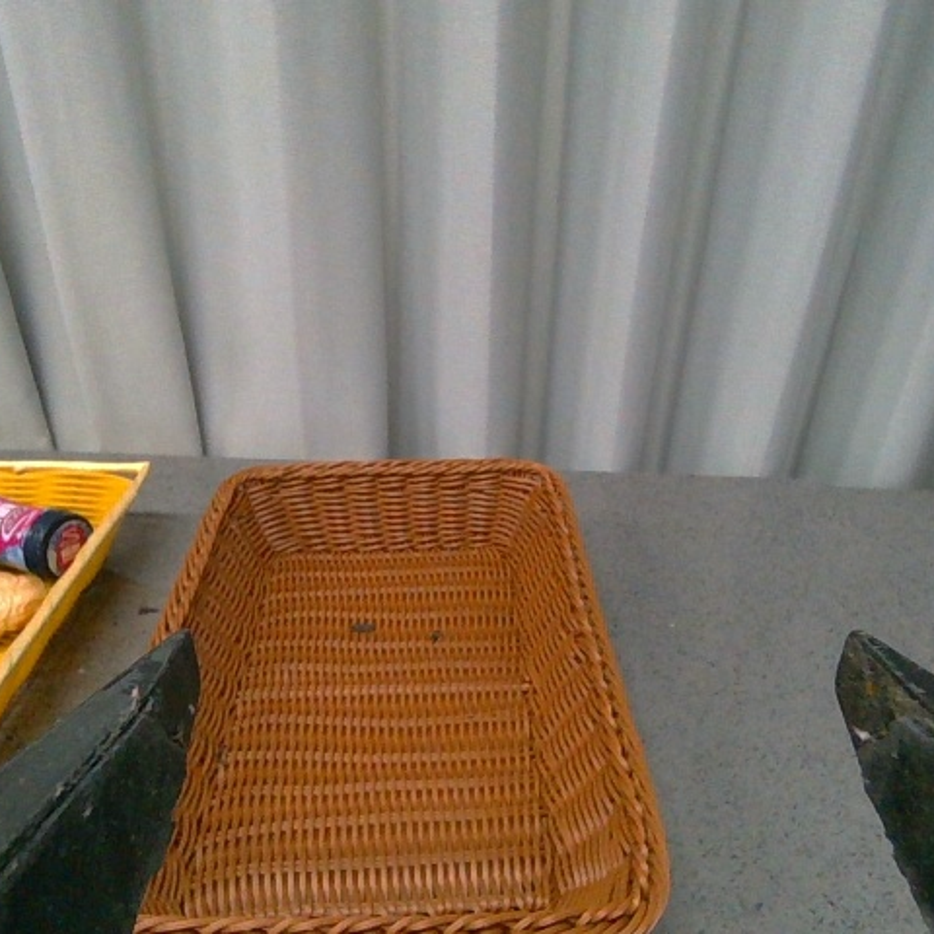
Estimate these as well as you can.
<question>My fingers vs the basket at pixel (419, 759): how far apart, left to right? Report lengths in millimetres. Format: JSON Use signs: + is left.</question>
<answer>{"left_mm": 19}</answer>
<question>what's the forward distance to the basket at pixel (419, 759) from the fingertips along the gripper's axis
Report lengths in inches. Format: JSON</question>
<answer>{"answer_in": 8.0}</answer>
